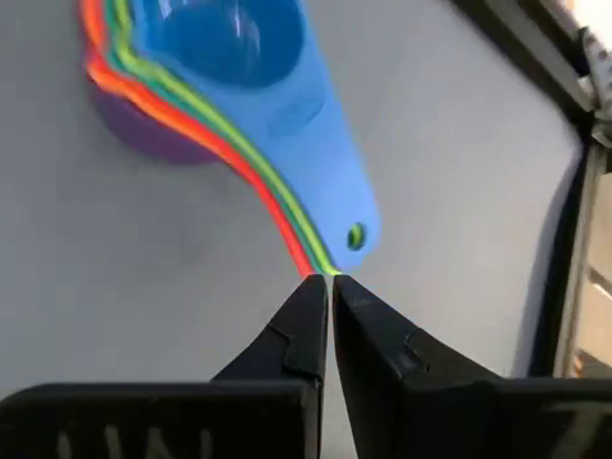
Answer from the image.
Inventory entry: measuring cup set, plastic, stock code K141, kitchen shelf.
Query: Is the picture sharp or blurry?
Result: Somewhat blurry
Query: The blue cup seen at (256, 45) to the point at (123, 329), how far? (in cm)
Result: 12.2 centimeters
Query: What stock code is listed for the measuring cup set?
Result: The stock code listed for the measuring cup set is K141.
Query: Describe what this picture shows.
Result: A black two-fingered gripper points at the handles of a stack of colourful measuring cups on a grey surface.
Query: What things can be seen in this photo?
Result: Nested colourful measuring cups, black gripper fingers, grey surface
